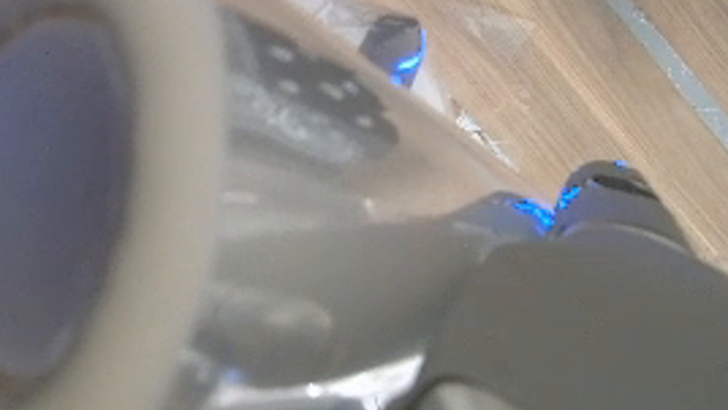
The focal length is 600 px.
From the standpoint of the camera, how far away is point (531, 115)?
0.67 m

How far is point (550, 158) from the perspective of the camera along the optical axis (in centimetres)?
71.4

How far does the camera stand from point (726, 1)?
431 millimetres

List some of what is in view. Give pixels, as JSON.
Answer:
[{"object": "roll", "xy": [33, 207]}]

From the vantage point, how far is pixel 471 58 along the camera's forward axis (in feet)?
2.12

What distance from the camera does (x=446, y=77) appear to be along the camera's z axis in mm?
708
